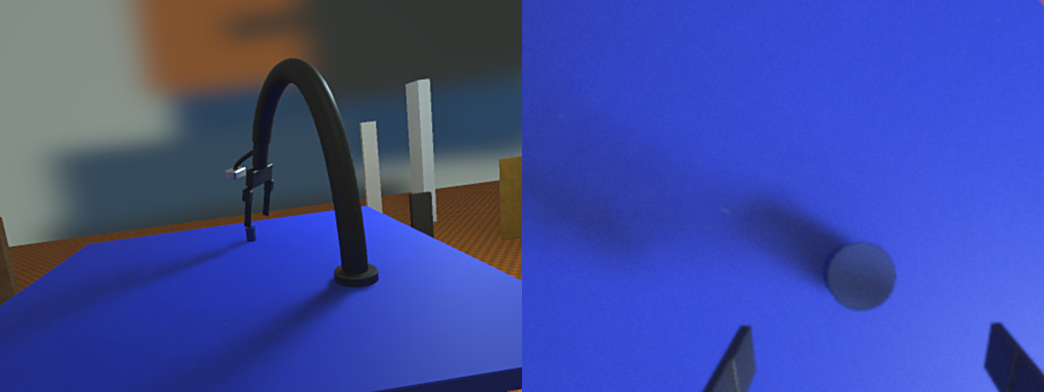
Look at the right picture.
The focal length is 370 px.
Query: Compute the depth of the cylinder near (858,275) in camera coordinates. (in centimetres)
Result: About 15.5 centimetres from the camera.
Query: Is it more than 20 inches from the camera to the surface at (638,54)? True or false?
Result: false
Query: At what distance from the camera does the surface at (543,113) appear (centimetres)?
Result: It's about 22.6 centimetres away.
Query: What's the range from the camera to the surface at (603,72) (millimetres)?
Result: 228 millimetres.
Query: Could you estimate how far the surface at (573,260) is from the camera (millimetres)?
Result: Around 208 millimetres.
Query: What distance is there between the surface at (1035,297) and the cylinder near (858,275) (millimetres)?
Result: Roughly 132 millimetres.
